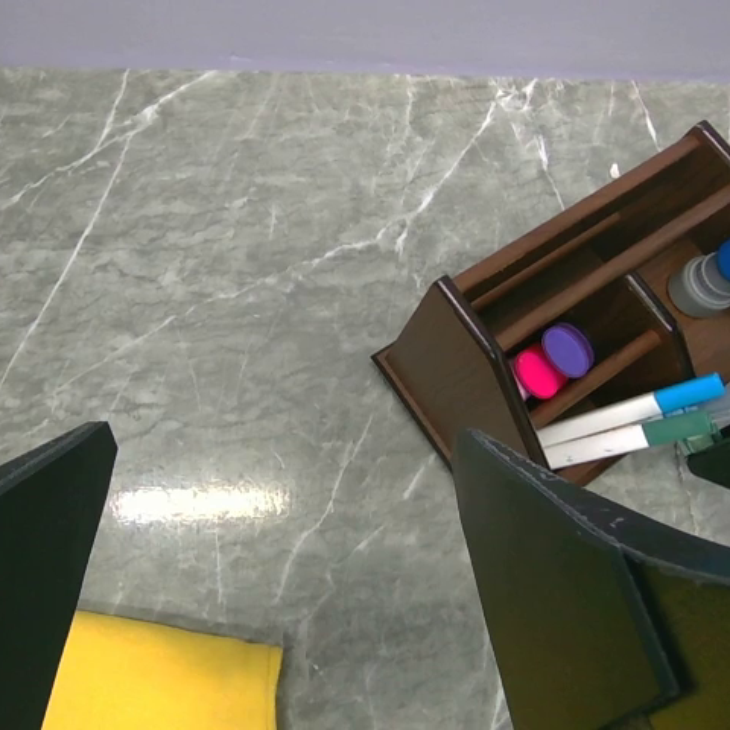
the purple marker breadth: 0.026m
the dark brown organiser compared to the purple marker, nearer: The purple marker
